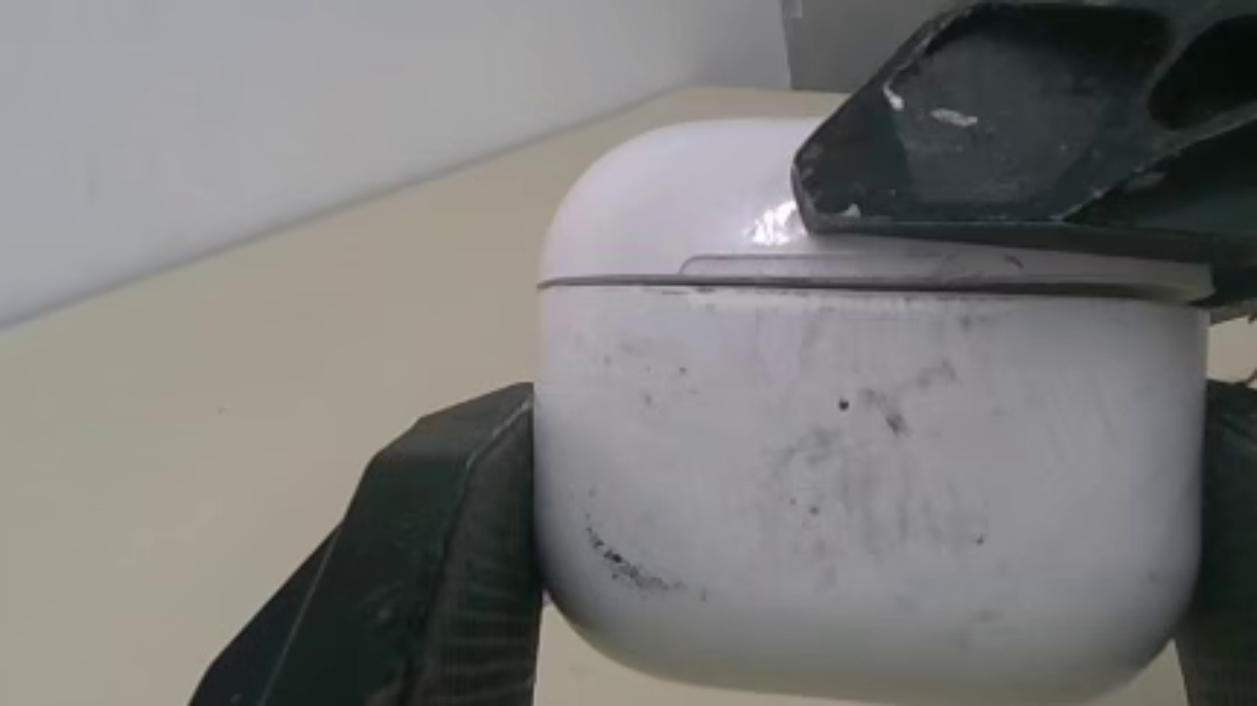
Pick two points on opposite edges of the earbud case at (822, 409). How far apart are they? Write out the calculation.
True span ≈ 4.8 cm
Opposite edges: (534, 395), (1201, 428)
Span in the image = √((1201 - 534)² + (428 - 395)²) = 668 px
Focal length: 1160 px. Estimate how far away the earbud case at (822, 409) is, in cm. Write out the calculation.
Depth = focal length × true span / span in the image = 1160 × 4.8 / 668 = 8.3 cm
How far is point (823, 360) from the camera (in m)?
0.078
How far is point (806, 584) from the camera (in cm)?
7.8
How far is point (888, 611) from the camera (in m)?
0.077
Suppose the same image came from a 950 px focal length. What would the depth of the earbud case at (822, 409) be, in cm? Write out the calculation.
Depth = focal length × true span / span in the image = 950 × 4.8 / 668 = 6.8 cm
